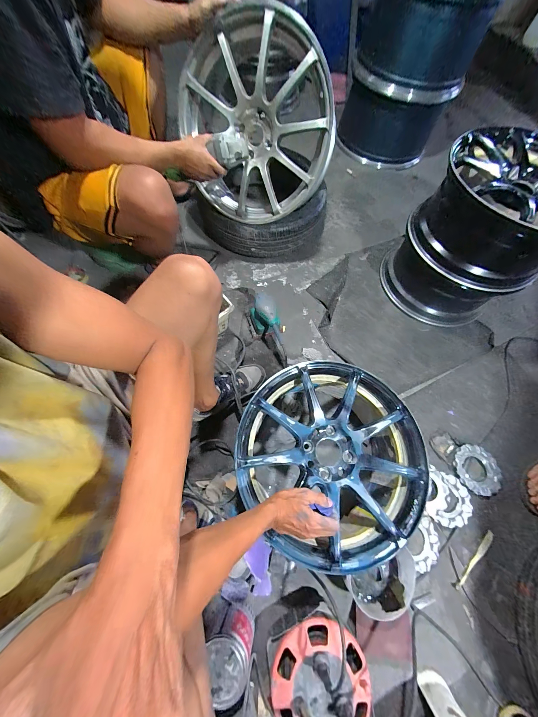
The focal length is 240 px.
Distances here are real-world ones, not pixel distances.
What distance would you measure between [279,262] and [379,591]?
43.05 inches

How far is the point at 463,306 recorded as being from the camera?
846 mm

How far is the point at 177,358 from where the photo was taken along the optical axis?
301 mm

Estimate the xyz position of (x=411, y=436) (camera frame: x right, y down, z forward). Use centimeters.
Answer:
(34.4, 19.0, 58.1)

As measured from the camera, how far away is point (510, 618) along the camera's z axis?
0.59 meters

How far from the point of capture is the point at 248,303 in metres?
0.91

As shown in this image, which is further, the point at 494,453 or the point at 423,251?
the point at 423,251

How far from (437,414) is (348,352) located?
34.7cm

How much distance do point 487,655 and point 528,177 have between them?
1225 millimetres

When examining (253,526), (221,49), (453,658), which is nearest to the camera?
(253,526)

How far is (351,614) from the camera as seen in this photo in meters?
0.62

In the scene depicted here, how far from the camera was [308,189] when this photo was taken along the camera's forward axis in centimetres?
79.2

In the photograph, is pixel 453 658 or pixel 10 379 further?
pixel 453 658

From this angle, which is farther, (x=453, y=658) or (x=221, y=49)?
(x=221, y=49)

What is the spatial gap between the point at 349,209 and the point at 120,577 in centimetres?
148.1

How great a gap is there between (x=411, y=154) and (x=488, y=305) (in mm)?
1087

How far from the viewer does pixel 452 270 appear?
31.07 inches

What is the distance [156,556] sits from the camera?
0.19 m

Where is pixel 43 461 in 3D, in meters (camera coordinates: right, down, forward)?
(-0.206, 0.094, 0.219)

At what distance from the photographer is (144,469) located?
22.1cm

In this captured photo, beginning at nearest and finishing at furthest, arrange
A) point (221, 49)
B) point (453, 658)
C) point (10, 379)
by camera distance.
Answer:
point (10, 379) < point (453, 658) < point (221, 49)

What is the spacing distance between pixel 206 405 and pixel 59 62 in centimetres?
70.4

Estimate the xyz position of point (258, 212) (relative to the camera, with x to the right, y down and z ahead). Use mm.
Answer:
(-37, -533, 873)
